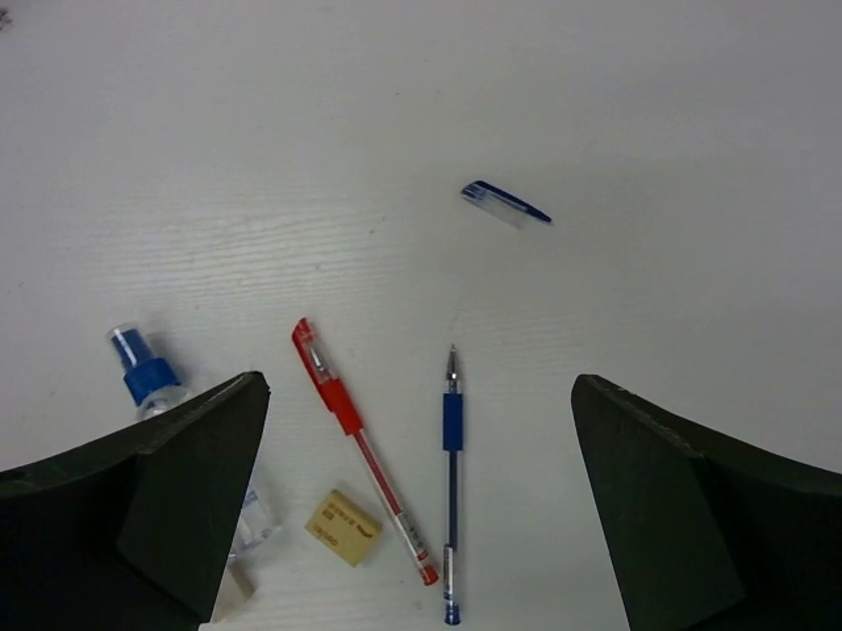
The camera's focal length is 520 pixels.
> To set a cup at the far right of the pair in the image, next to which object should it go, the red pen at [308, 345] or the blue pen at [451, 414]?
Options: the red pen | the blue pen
the blue pen
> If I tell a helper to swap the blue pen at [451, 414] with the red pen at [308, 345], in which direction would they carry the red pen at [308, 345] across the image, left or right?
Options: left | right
right
